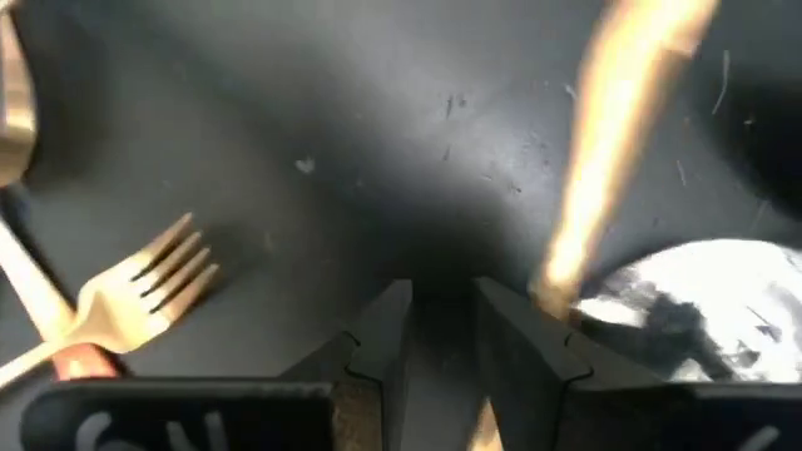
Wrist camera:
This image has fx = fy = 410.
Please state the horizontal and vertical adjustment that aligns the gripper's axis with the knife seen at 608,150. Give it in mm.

right: 44 millimeters, then up: 37 millimeters

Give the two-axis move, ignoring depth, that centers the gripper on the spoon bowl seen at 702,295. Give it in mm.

right: 65 millimeters, then up: 4 millimeters

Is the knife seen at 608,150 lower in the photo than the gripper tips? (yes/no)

no

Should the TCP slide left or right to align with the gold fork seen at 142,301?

left

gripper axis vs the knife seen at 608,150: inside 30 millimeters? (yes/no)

no

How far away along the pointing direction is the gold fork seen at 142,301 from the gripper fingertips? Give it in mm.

11 millimeters

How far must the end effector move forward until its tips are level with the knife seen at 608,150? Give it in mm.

13 millimeters

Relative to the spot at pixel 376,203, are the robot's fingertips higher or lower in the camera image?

lower

